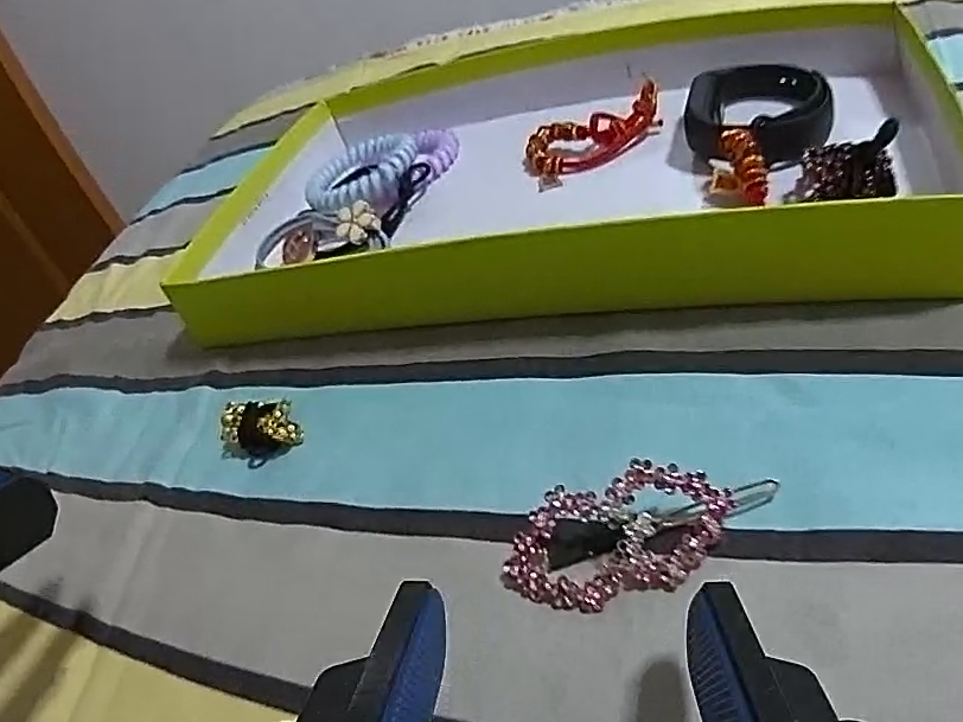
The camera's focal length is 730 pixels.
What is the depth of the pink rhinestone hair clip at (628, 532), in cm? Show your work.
Physical size ~ 5.4 cm
Edge pixels: (503, 577), (731, 496)
Apparent size = sqrt((731 - 503)**2 + (577 - 496)**2) = 242 px
Depth = focal length * physical size / apparent size = 730 * 5.4 / 242 = 16.3 cm
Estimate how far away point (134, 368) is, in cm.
28.2
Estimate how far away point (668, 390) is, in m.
0.186
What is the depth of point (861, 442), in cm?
15.9
